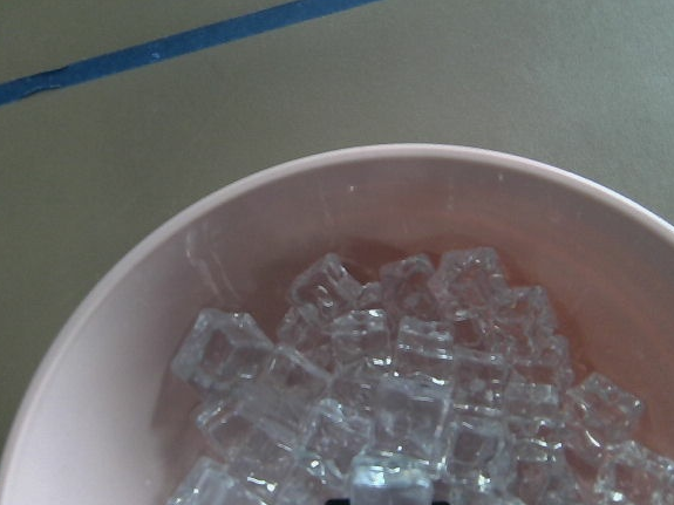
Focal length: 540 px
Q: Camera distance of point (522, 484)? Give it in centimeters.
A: Roughly 17.2 cm.
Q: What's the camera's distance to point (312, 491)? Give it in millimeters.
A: Roughly 174 mm.
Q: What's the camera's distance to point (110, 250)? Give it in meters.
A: Roughly 0.240 m.
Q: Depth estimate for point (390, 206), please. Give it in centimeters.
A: Roughly 15.7 cm.
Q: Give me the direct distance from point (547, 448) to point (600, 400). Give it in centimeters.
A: Roughly 2.4 cm.
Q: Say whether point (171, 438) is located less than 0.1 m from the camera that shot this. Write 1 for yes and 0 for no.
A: 0
